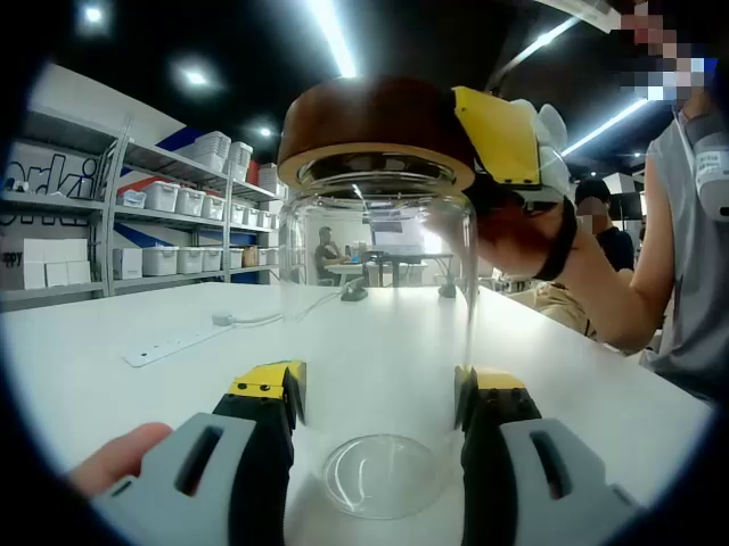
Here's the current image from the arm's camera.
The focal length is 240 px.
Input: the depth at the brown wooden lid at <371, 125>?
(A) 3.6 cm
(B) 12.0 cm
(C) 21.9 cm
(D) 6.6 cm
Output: (D) 6.6 cm
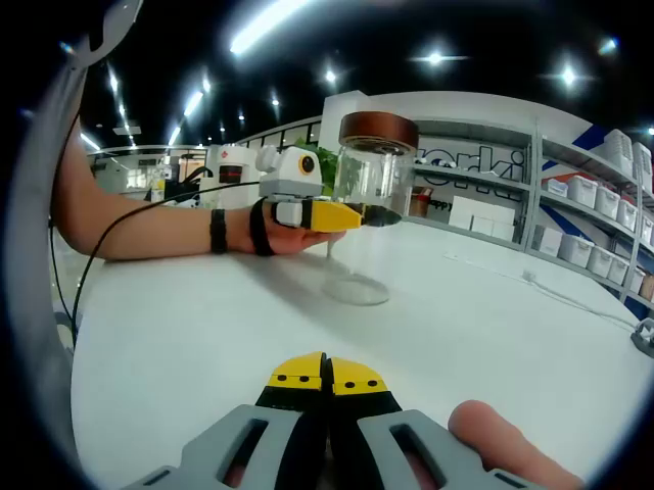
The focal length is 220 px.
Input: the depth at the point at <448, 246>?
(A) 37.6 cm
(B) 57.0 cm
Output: (B) 57.0 cm
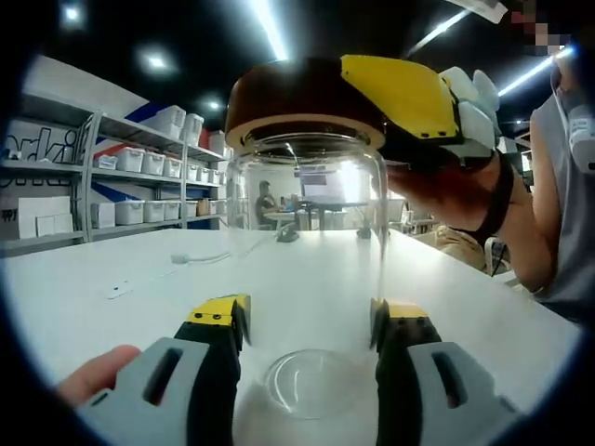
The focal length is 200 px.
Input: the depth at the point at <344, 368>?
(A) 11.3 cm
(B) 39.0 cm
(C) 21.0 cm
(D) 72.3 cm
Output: (A) 11.3 cm
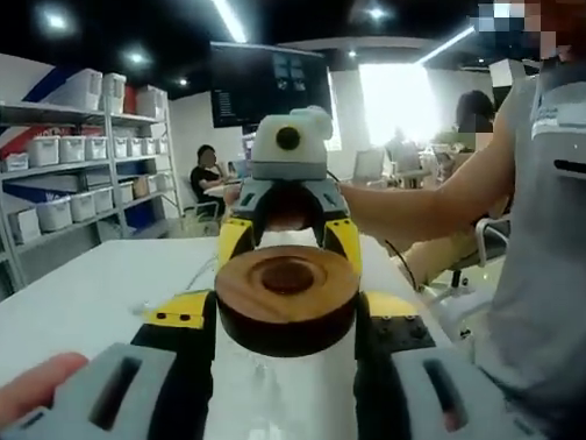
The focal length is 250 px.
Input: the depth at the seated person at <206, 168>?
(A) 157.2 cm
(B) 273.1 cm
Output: (B) 273.1 cm
